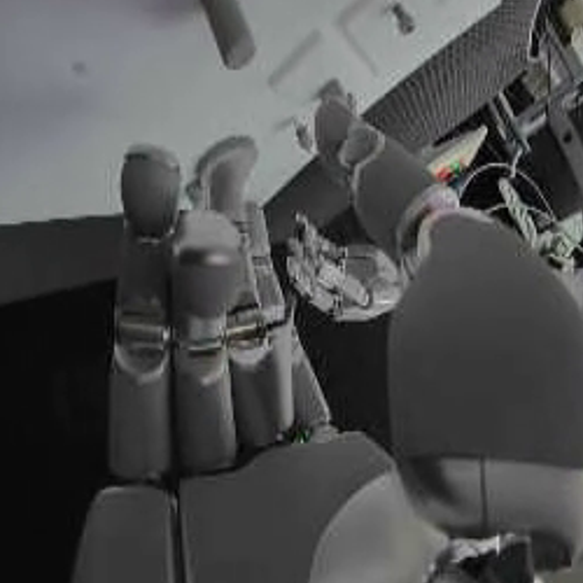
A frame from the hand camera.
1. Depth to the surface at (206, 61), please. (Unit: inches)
6.6 inches
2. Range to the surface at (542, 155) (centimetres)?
92.3 centimetres
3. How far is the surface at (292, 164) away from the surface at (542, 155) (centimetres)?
116.6 centimetres
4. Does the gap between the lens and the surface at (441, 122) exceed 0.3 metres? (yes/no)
yes
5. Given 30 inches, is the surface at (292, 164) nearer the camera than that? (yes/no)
yes
